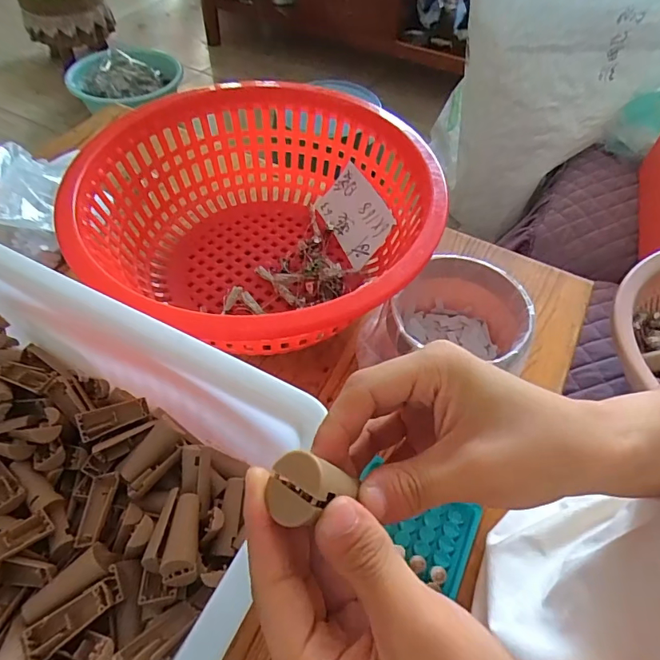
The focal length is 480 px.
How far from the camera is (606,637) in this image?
0.734 feet

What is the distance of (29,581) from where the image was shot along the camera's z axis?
29.8 centimetres

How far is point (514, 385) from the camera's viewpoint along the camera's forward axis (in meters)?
0.189

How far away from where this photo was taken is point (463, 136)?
2.660 ft

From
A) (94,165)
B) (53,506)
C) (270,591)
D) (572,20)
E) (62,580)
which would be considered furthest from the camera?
(572,20)

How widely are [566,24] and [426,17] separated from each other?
130.8 centimetres

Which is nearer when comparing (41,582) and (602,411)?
(602,411)

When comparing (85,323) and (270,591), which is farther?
(85,323)

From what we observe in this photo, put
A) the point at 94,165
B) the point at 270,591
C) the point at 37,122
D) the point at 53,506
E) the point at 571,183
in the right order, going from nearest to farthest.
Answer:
the point at 270,591
the point at 53,506
the point at 94,165
the point at 571,183
the point at 37,122

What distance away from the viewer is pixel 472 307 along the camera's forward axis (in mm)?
449

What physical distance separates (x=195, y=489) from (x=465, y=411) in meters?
0.217

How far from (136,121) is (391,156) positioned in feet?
0.834

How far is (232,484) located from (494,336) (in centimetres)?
27.0

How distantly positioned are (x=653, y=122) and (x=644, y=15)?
0.157m

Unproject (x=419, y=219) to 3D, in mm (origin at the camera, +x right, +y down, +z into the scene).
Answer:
(79, -98, 423)

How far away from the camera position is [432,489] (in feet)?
0.573

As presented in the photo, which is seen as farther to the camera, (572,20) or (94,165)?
(572,20)

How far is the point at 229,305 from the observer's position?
1.520 ft

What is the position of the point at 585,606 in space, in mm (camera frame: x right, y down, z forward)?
(134, 144, 249)

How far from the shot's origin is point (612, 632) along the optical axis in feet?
0.728

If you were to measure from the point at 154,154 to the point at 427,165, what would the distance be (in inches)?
10.95

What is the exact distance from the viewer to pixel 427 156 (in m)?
0.440

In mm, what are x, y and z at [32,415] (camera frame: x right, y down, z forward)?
(-226, 65, 362)
